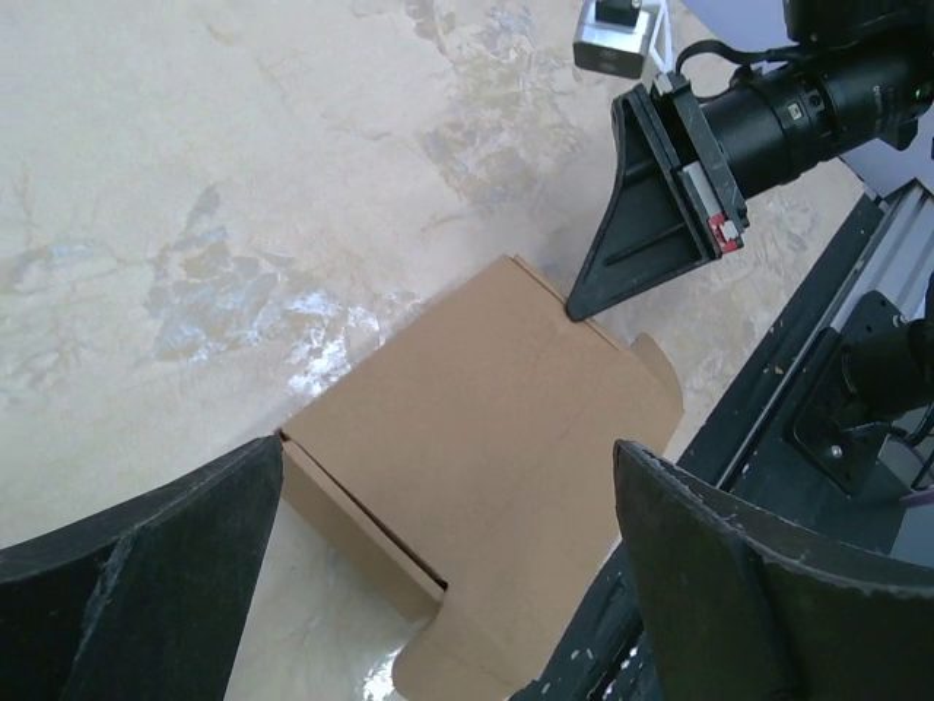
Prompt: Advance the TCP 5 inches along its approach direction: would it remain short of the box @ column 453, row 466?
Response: no

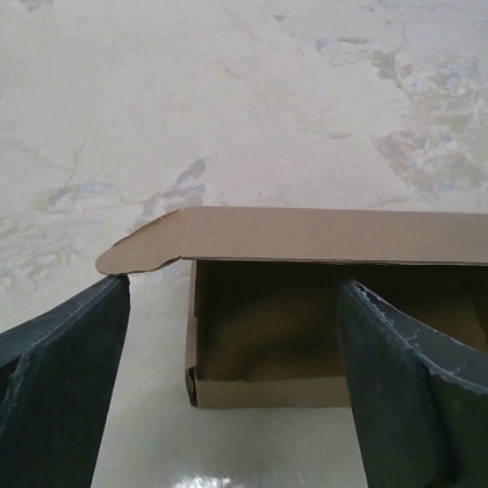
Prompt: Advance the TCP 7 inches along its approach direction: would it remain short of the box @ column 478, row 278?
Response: no

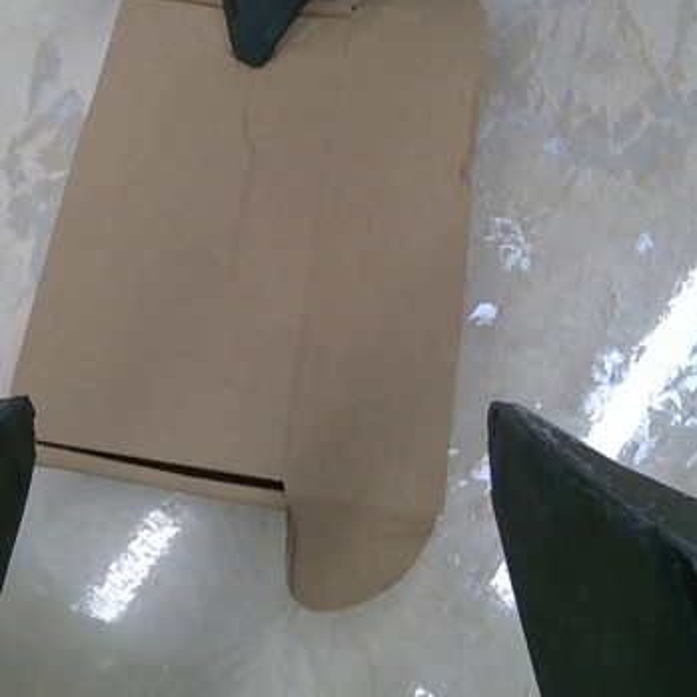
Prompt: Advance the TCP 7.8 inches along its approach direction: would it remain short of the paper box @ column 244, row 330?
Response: no

